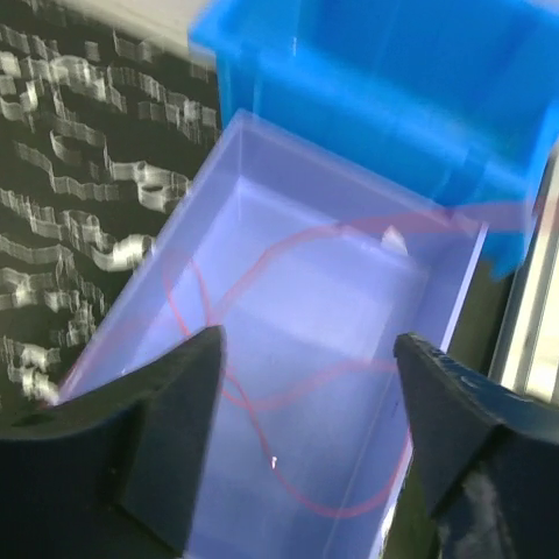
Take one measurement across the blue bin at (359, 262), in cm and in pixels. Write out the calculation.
Real size ~ 23.5 cm
Edges: (192, 529), (363, 170)
Size in the image = sqrt((363 - 192)**2 + (529 - 170)**2) = 398 px
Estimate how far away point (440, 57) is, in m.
0.352
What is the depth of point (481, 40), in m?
0.326
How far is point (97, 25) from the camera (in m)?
0.370
